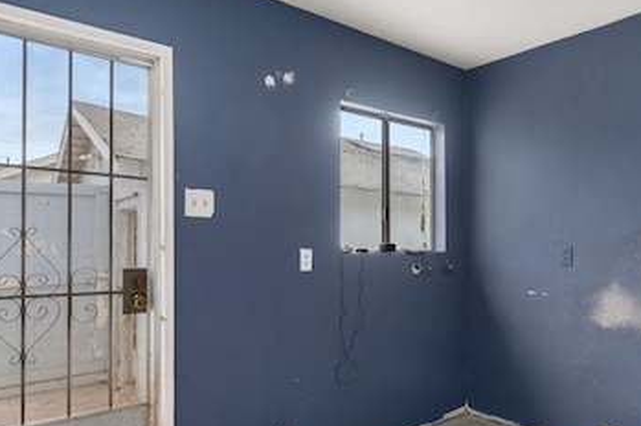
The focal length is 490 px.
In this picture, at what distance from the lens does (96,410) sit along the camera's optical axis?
7.49ft

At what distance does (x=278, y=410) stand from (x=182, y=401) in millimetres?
527

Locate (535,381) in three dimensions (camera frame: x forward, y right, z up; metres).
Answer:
(3.04, 1.46, -1.14)

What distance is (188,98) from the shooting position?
2497 millimetres

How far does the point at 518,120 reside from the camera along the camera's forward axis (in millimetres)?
3270

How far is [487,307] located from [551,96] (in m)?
1.53

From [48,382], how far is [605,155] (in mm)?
3077

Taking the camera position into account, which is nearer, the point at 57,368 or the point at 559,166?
the point at 57,368

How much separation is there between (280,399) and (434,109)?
2205mm

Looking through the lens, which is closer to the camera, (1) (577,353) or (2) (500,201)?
(1) (577,353)

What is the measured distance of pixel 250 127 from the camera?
8.75 ft

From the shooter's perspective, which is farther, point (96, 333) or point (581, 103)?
point (581, 103)

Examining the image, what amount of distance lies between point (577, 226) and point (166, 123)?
2.40 meters

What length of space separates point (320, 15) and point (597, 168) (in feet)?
6.18

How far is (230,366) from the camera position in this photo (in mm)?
2526

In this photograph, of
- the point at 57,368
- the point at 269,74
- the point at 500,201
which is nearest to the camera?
the point at 57,368

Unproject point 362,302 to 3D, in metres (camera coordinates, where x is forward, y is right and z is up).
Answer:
(3.02, 0.28, -0.56)

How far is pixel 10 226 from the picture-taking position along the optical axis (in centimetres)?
217

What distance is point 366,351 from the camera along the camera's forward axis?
3017 millimetres

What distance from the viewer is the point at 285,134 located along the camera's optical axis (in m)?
2.78

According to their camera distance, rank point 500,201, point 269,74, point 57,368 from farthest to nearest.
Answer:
point 500,201
point 269,74
point 57,368

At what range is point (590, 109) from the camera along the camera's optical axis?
2.84m

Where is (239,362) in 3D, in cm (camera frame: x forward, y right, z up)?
(256, -39, -78)
